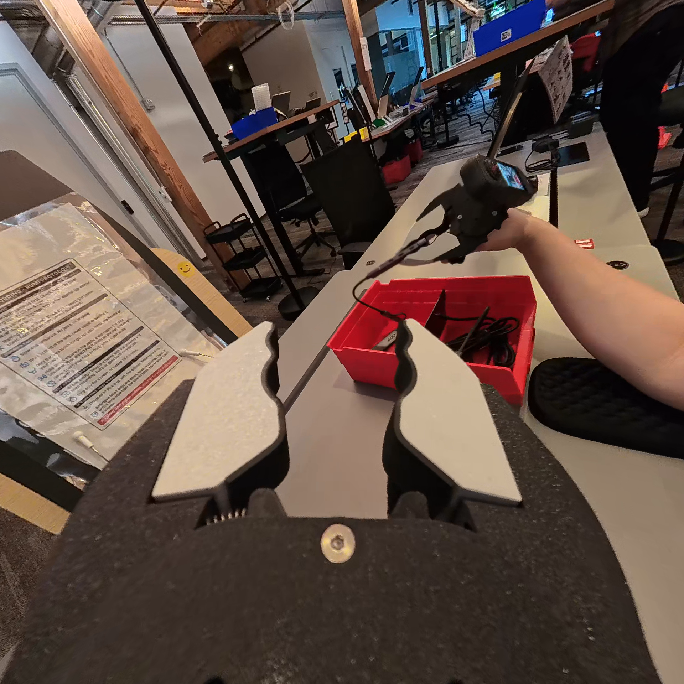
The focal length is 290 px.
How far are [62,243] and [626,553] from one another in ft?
2.264

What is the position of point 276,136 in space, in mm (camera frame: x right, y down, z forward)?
(-495, -1552, 2172)

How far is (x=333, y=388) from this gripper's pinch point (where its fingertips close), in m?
0.431

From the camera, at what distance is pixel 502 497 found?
6.0cm

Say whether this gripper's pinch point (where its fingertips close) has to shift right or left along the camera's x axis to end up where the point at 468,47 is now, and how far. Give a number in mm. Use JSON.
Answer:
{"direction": "right", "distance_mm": 870}

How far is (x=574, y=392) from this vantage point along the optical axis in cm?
38.2

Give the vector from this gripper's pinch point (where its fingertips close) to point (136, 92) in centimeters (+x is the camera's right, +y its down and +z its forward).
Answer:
(-279.6, -338.4, 375.7)

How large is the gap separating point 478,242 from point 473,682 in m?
0.421

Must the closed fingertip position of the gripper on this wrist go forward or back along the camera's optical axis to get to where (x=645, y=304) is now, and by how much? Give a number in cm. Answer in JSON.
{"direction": "forward", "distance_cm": 18.6}

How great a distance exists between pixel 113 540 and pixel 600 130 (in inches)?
73.94

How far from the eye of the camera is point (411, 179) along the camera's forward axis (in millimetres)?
4234

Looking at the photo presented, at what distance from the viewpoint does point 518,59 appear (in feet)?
4.402

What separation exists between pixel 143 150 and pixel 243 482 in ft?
10.772

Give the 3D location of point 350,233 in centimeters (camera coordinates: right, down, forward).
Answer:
(4.3, -56.0, 148.6)

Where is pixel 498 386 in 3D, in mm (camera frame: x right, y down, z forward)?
(205, 58, 377)

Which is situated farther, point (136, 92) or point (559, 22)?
point (136, 92)

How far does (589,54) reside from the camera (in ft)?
9.881

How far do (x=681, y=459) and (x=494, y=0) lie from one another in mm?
6951

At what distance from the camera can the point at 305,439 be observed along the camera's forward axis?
490mm

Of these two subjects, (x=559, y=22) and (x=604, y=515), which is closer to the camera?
(x=604, y=515)

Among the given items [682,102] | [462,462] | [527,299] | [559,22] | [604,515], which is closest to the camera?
[462,462]

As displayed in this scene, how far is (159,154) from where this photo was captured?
243.1 cm

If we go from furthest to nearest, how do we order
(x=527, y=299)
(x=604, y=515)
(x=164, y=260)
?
1. (x=527, y=299)
2. (x=164, y=260)
3. (x=604, y=515)

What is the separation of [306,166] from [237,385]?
5.070ft

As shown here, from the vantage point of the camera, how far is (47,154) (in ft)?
9.374

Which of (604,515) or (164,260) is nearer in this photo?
(604,515)

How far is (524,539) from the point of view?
5.4cm
